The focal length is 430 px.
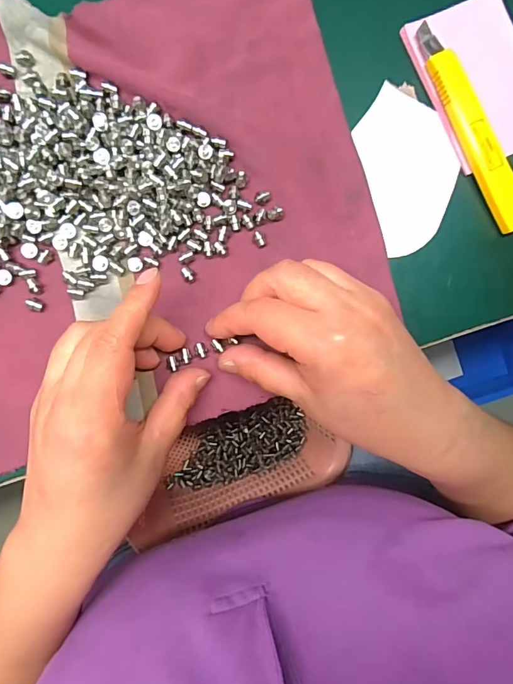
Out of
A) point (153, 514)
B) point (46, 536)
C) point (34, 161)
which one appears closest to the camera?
point (46, 536)

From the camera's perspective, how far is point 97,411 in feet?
0.616

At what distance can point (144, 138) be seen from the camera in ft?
0.788

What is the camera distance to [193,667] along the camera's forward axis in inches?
7.95

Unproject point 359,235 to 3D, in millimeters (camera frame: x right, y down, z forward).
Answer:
(61, -63, 258)

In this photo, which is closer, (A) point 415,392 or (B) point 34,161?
(A) point 415,392

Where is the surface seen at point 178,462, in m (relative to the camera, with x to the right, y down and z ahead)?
(-0.080, 0.123, 0.444)

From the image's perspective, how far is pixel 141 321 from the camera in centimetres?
20.2

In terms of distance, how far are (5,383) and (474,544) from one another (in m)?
0.272

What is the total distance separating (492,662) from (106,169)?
30.0 centimetres

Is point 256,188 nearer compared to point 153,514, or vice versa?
point 256,188

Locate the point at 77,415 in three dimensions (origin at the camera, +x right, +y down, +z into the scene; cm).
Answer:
(-7.8, 3.2, 18.9)

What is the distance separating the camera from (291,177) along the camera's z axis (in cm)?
25.3

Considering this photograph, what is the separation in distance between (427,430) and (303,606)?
0.108m

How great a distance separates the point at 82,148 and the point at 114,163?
0.061 ft

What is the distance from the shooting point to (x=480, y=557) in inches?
8.88

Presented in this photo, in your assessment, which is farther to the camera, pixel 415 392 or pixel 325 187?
pixel 325 187

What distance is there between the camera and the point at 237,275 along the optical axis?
255 mm

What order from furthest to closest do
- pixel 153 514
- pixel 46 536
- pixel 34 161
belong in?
pixel 153 514 > pixel 34 161 > pixel 46 536

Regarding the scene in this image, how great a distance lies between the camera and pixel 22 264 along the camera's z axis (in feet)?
0.793

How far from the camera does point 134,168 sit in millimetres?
239

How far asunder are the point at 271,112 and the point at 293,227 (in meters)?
0.068

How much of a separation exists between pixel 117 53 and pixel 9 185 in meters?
0.097
